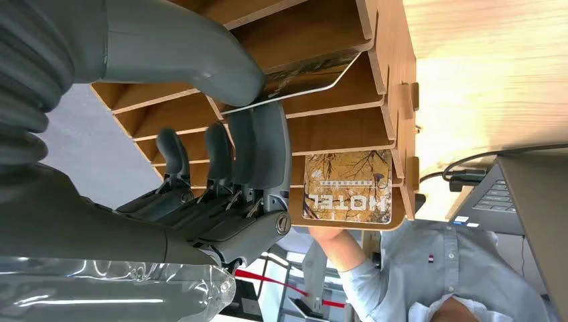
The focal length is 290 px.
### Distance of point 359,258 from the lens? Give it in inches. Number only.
26.4

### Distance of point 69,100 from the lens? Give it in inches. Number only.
78.7

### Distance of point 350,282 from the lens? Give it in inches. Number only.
26.7

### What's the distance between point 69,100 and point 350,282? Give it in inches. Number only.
88.2

